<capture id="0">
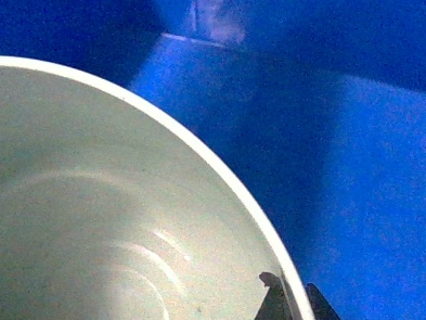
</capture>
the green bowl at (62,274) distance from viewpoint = 0.122 metres.
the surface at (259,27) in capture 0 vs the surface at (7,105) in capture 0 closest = The surface at (7,105) in capture 0.
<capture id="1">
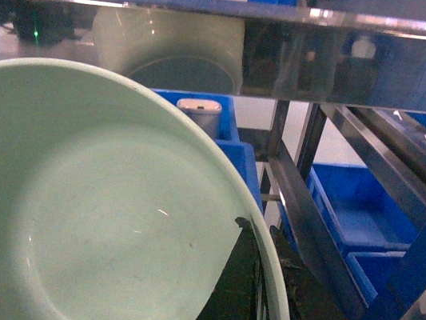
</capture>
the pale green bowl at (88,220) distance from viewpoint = 0.123 metres.
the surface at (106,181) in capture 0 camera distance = 0.114 metres.
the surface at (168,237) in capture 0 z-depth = 0.114 metres.
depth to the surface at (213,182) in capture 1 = 0.099 metres.
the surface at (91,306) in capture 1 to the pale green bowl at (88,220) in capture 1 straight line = 0.033 metres.
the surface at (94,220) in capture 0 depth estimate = 0.119 metres.
